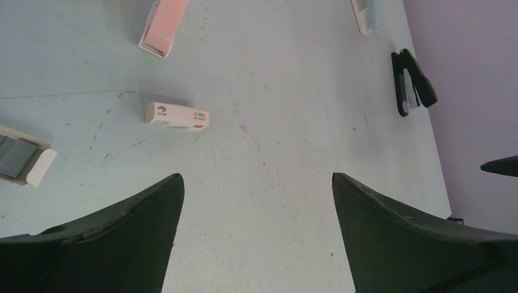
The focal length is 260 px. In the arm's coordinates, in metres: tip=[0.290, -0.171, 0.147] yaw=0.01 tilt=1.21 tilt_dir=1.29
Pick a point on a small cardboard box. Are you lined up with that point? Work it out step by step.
Small cardboard box: pixel (170, 115)
Spot straight below the gripper: (174, 192)
Offset right in the image: about -0.018 m
Offset up in the image: about 0.066 m
Image right, in the arm's axes = (cos(yaw), sin(yaw)) = (cos(0.01), sin(0.01)) = (1.000, 0.010)
Image up, in the arm's axes = (-sin(yaw), cos(yaw)) = (-0.010, 1.000)
Move = offset right * image right + offset up * image up = -0.018 * (1.000, 0.010) + 0.066 * (-0.010, 1.000) = (-0.019, 0.066) m
Target = tip + move = (0.290, -0.171) + (-0.019, 0.066) = (0.271, -0.105) m
Distance to move = sqrt((-0.019)^2 + 0.066^2) = 0.069 m
Lined up (within 0.02 m)? 0.069 >= 0.02, so no
